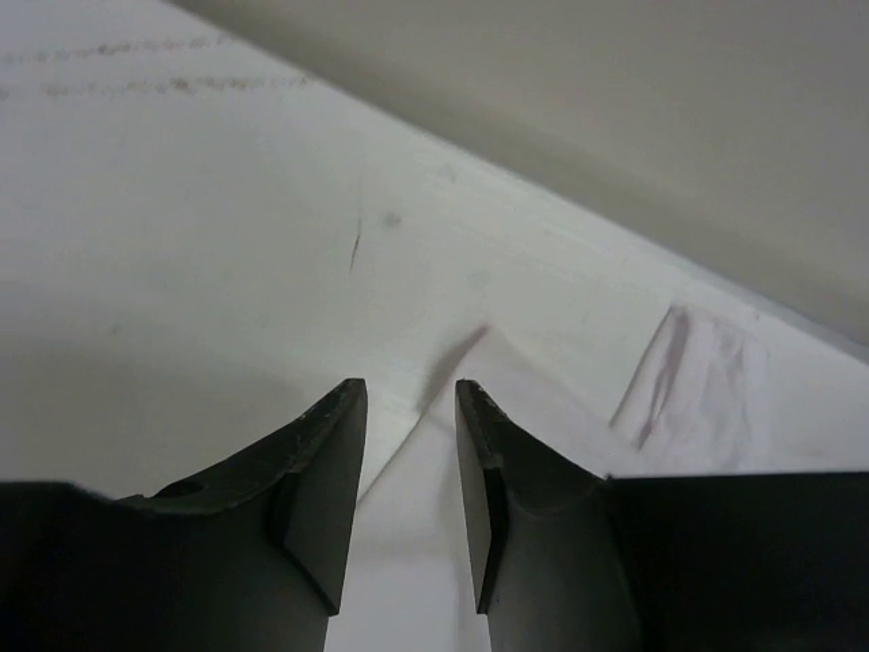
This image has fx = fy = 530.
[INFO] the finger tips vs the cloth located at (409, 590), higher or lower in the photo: higher
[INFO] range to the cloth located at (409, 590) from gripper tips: 0.114 m
